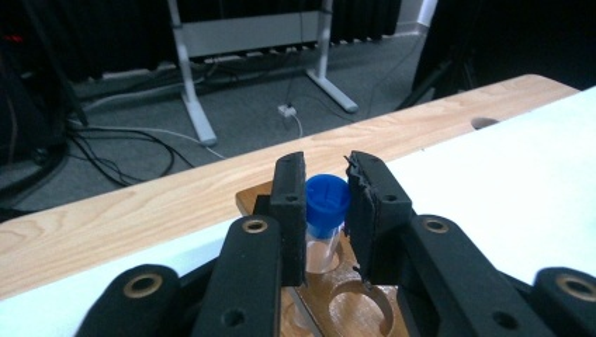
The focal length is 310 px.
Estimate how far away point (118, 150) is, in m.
1.29
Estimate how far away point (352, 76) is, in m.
1.93
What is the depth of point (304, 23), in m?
1.59
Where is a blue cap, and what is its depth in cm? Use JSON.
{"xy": [328, 193], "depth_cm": 9.7}
